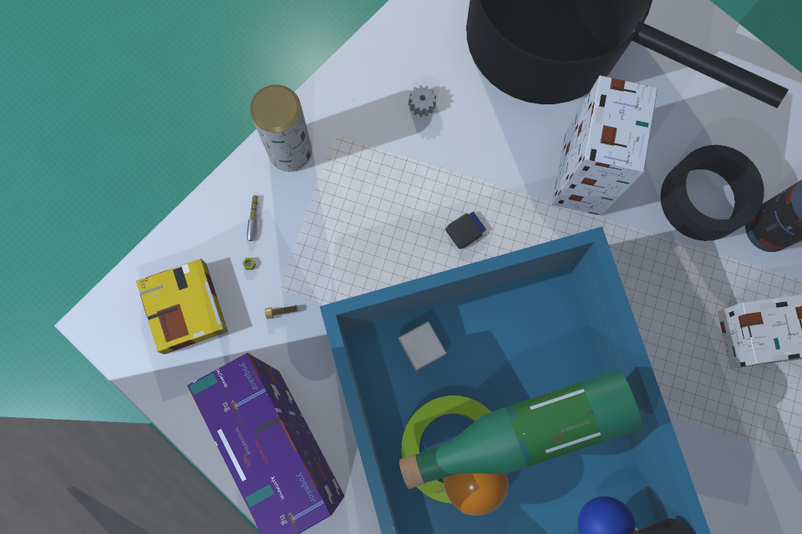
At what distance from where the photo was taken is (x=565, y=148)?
3.045 ft

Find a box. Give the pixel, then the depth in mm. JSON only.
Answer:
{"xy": [266, 445], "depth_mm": 677}

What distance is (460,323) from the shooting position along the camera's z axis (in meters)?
0.911

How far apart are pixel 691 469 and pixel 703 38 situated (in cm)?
52.5

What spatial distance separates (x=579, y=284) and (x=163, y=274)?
0.470 m

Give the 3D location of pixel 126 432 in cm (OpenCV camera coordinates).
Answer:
(-49.1, 29.7, 142.2)

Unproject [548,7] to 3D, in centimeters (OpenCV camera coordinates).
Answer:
(18.4, -32.4, 99.4)

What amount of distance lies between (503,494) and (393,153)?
413 mm

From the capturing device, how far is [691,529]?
2.513ft

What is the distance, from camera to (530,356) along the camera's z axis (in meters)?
0.905

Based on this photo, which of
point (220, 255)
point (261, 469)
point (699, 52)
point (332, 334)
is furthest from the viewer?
point (220, 255)

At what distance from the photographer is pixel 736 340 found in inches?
34.75

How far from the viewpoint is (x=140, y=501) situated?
1.158 metres

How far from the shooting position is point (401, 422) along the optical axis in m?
0.887

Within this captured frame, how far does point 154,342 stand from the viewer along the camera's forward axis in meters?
0.876

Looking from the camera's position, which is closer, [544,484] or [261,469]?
[261,469]

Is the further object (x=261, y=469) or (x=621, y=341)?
(x=621, y=341)

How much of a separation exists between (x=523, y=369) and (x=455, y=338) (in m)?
0.084
